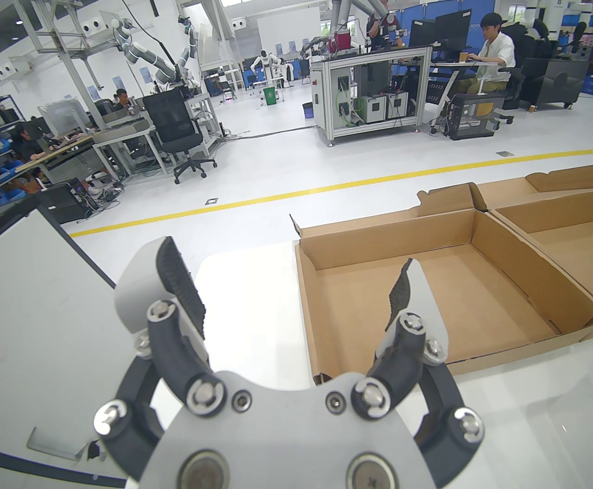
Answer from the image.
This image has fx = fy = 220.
Q1. Say whether point (515,109) is located less than 800 cm from the camera that shot this.
A1. Yep

Q2. Figure out whether point (118,82) or point (419,326) is nearer the camera.
A2. point (419,326)

Q3. is point (274,385) behind point (470,136) depth-wise
A3. Nope

Q4. What's the range from the camera to point (310,147), in cm? Leave out the unit.
A4. 304

Q5. What is the distance between the camera and point (469,119), in cm? Leave out the unit.
A5. 240

Q6. Using depth, how far is point (515,109) from point (469,119), in cm? Leave out the unit.
A6. 171

